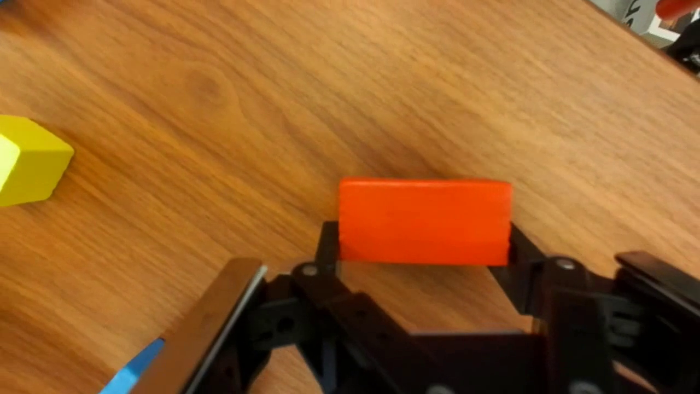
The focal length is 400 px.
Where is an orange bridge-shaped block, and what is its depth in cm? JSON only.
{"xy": [425, 219], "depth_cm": 14.6}
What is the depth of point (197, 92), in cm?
17.5
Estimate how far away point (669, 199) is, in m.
0.17
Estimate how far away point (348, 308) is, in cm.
9.5
